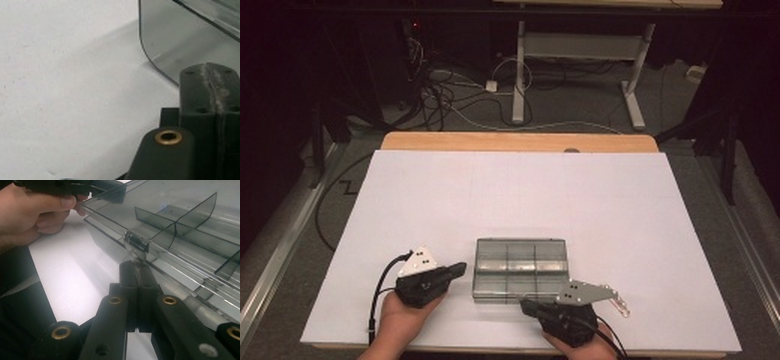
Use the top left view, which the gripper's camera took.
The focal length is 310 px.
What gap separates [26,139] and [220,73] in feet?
0.28

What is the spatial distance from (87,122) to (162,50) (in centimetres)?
4.8

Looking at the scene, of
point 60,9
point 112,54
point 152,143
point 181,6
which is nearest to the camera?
point 152,143

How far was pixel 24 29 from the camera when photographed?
0.18 metres

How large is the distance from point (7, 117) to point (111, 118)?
0.04 m

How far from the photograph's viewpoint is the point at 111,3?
0.20m

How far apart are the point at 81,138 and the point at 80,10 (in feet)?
0.29

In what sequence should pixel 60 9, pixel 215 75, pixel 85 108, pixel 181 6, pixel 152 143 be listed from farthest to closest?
pixel 60 9 → pixel 85 108 → pixel 181 6 → pixel 215 75 → pixel 152 143

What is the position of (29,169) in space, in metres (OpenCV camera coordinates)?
(-0.034, 0.031, 0.127)

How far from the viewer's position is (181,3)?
0.400ft

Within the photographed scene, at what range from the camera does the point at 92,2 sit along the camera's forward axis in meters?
0.20

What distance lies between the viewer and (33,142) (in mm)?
135

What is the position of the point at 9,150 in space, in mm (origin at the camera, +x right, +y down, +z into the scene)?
(-43, 25, 133)

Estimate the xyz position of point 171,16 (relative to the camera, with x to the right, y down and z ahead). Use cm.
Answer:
(2.2, -3.1, 13.0)

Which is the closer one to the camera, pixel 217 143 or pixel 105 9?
pixel 217 143

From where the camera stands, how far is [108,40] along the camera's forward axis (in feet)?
0.57

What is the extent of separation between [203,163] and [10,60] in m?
0.12

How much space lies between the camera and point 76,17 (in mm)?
188

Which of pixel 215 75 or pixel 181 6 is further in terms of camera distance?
pixel 181 6

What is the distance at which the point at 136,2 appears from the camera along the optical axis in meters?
0.20

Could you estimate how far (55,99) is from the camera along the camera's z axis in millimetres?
149

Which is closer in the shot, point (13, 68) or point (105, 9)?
point (13, 68)
